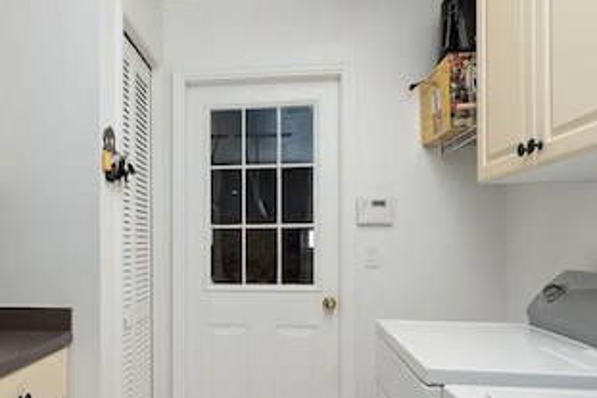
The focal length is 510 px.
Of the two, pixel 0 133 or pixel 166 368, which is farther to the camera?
pixel 166 368

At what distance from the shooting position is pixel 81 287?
5.04ft

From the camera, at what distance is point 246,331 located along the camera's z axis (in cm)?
258

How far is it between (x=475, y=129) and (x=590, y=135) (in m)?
0.96

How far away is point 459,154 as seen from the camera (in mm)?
2670

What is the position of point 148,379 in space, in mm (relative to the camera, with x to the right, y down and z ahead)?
(-750, 901, 2354)

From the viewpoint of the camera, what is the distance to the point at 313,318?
2.59 meters

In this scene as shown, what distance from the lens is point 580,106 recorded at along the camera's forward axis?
1.36m

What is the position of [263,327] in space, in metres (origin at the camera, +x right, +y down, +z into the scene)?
(-0.19, 0.68, 2.58)

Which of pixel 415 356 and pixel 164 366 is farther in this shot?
pixel 164 366

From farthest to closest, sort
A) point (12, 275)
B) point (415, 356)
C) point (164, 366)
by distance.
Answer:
1. point (164, 366)
2. point (12, 275)
3. point (415, 356)

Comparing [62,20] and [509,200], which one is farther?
[509,200]

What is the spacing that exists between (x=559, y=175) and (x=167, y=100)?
1760 mm

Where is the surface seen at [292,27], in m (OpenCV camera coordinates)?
(-0.06, -0.85, 2.70)

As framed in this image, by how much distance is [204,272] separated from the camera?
2606 millimetres

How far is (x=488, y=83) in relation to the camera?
190cm

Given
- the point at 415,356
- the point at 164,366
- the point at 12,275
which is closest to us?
the point at 415,356

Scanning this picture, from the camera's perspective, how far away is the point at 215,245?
2.65 m

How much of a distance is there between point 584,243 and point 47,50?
1.96 m

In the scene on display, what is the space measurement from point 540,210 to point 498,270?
44 cm

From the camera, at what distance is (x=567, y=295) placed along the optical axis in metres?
1.71

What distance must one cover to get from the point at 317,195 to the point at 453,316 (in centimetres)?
89

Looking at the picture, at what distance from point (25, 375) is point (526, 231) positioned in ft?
6.96
